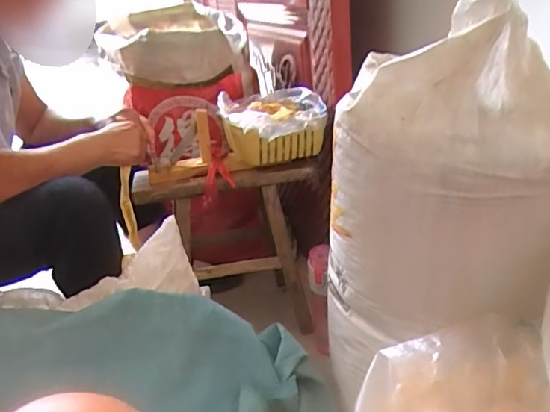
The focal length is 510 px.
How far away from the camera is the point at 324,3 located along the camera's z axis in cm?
92.9

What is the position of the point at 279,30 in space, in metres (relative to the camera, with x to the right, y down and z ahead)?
(0.009, -0.381, 1.114)

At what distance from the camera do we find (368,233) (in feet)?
2.016

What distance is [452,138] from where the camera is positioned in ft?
1.688

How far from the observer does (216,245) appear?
1.205m

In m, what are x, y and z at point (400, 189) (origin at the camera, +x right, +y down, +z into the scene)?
(0.137, -0.017, 0.556)

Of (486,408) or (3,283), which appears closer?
(486,408)

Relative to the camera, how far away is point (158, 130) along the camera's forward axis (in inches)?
45.42

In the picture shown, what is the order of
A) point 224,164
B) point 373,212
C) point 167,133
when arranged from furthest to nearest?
1. point 167,133
2. point 224,164
3. point 373,212

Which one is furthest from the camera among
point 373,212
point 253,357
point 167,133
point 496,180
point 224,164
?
point 167,133

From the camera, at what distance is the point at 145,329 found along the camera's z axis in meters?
0.644

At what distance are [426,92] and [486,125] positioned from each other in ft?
0.227

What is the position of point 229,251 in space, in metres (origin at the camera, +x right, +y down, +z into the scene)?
(-0.108, 0.108, 1.208)

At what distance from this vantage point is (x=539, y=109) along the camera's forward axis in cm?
52.3

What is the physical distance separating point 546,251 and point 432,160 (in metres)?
0.168

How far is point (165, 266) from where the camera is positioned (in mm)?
770

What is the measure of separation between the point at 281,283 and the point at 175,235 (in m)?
0.542

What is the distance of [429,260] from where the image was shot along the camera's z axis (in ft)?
1.897

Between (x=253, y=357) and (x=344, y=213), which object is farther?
(x=253, y=357)

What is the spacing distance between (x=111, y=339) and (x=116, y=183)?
0.382 meters

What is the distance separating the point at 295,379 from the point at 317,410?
52 mm

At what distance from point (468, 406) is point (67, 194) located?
1.854ft

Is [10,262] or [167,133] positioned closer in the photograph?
[10,262]
